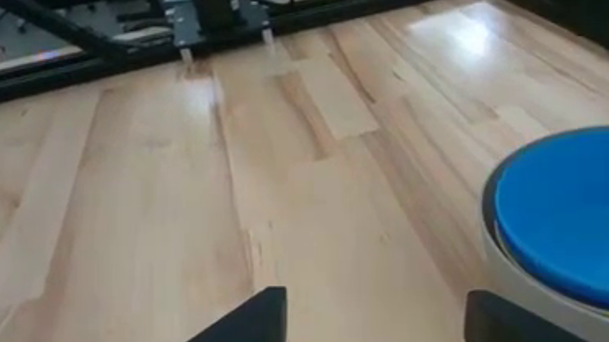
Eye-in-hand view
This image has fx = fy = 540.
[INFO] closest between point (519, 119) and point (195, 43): point (519, 119)
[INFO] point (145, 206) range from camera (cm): 43.1
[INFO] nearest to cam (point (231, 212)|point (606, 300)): point (606, 300)
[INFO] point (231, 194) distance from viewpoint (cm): 42.1
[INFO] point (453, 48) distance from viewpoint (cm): 59.2
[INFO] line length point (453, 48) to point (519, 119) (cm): 17.8
